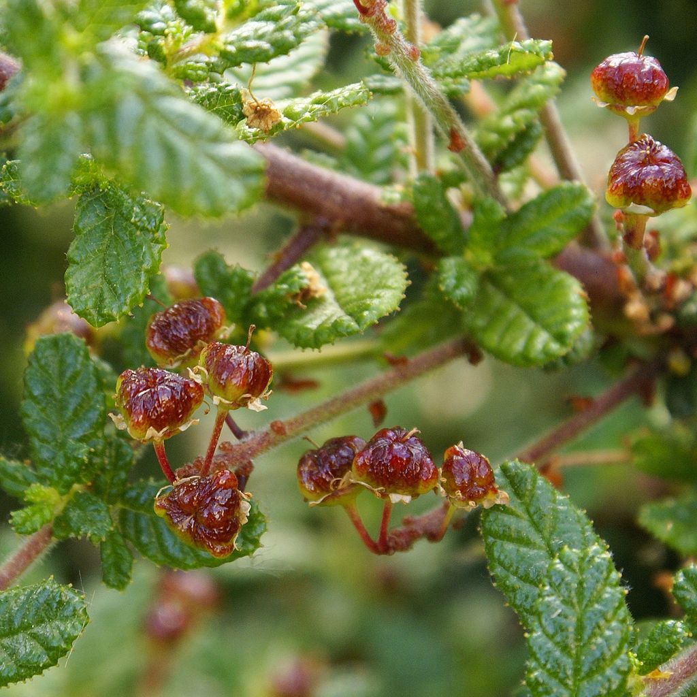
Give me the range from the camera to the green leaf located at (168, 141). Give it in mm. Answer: About 56 millimeters.
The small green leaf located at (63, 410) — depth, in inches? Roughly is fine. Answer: About 3 inches.
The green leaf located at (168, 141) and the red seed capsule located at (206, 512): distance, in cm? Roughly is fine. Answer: About 2 centimeters.
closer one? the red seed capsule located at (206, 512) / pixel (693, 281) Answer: The red seed capsule located at (206, 512).
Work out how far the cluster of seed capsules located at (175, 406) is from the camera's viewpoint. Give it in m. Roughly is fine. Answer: About 0.07 meters.
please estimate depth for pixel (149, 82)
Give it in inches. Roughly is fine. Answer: About 2 inches.
